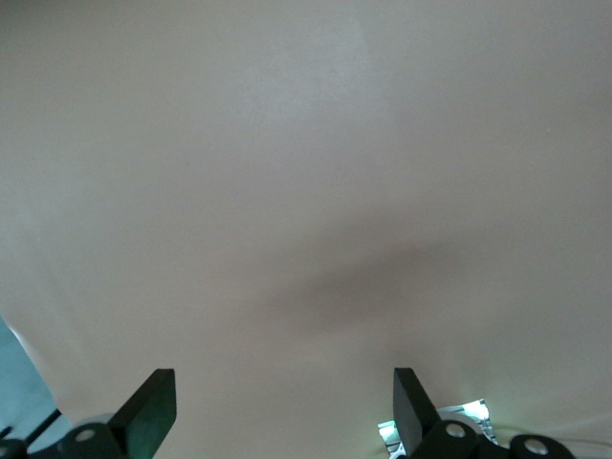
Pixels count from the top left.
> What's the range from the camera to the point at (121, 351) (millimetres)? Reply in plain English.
The camera is 672 mm from the point at (121, 351).
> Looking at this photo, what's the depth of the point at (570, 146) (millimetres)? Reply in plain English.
Maybe 527 mm.
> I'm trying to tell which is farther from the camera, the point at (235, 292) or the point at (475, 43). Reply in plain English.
The point at (235, 292) sits farther back.
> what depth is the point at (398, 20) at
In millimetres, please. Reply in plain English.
The depth is 503 mm.
